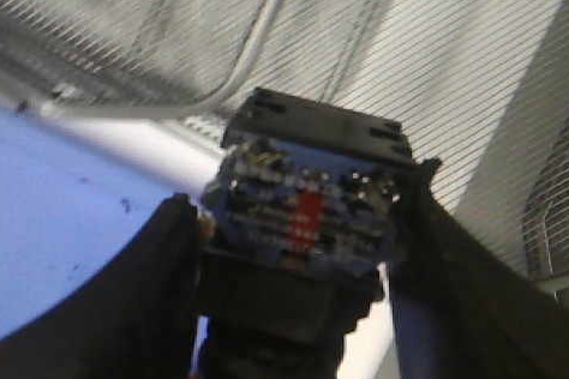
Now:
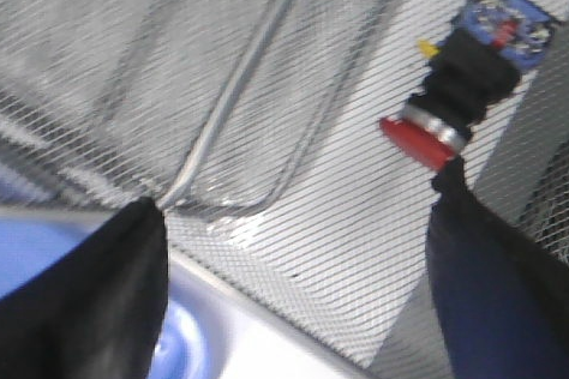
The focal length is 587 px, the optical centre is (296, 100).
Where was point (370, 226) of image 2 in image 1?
[417, 127]
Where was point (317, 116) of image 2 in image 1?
[361, 24]
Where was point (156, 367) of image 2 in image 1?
hidden
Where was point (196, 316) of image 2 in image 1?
hidden
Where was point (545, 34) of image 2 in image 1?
moved
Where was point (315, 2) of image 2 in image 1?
out of view
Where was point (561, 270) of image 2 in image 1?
on the gripper
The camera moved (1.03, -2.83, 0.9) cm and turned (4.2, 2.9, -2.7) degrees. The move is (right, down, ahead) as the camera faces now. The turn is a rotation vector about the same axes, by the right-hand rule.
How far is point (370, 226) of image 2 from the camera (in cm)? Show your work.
Match in image 1: (417, 127)
Lens distortion: small
Without the rotation = (417, 127) rotated by (-4.2, -2.9, 2.7) degrees = (385, 175)
Shift in y = 175 - 226 = -51 px
Pixels from centre = 175 - 100 = 75 px
Depth = (focal length * move down - pixels from centre * move ahead) / shift = (587 * (-2.83) - 75 * 0.9) / (-51) = (-1661.21 - 67.5) / (-51) = -1728.71 / (-51) = 33.9 cm
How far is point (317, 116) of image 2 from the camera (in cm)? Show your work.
Match in image 1: (361, 24)
Lens distortion: small
Without the rotation = (361, 24) rotated by (-4.2, -2.9, 2.7) degrees = (333, 70)
Shift in y = 70 - 116 = -46 px
Pixels from centre = 70 - 100 = -30 px
Depth = (focal length * move down - pixels from centre * move ahead) / shift = (587 * (-2.83) - (-30) * 0.9) / (-46) = (-1661.21 - (-27)) / (-46) = -1634.21 / (-46) = 35.5 cm
